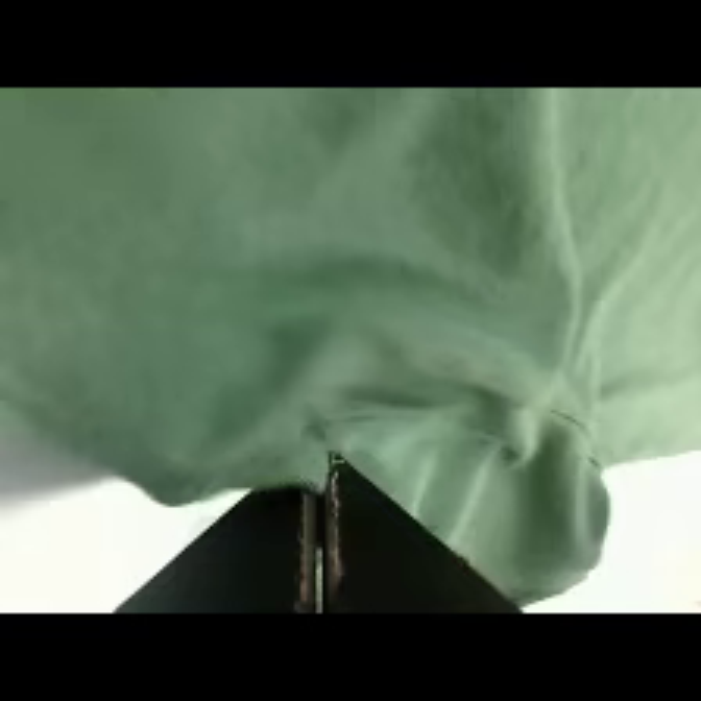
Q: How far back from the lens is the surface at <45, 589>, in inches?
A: ~5.9 in
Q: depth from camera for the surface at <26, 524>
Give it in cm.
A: ~13.7 cm
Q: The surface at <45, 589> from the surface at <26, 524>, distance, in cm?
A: ~2.0 cm
